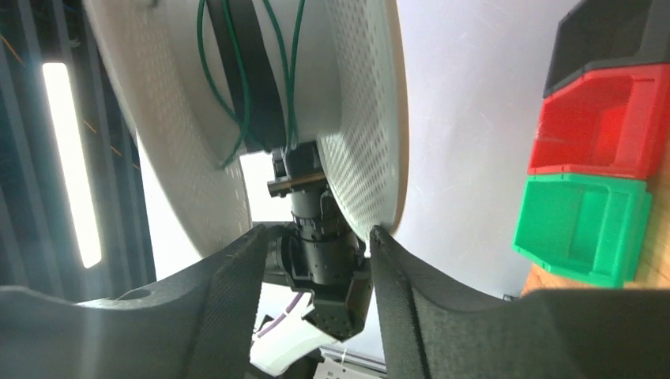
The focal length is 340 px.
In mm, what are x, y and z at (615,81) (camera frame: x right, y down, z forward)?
(327, -122, 389)

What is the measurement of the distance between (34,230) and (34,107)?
749 mm

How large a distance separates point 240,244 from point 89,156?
2.846 meters

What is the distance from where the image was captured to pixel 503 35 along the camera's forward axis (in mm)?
582

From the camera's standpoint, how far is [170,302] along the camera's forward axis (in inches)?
2.59

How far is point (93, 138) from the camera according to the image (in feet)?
7.938

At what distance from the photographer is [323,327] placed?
0.378 meters

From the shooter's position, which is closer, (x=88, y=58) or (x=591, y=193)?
(x=591, y=193)

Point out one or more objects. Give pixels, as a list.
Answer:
- loose green cable [246, 95]

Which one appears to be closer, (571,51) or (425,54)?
(571,51)

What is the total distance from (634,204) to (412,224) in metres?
0.425

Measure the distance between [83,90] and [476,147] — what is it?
2666mm

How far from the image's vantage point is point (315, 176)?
0.270 m

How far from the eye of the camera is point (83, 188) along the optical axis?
2.251 metres

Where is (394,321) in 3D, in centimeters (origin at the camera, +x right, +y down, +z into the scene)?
(1.8, 3.8, 9.5)

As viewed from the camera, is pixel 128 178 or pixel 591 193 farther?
pixel 128 178

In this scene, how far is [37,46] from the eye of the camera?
194.9 centimetres

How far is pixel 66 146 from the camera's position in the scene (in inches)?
83.32
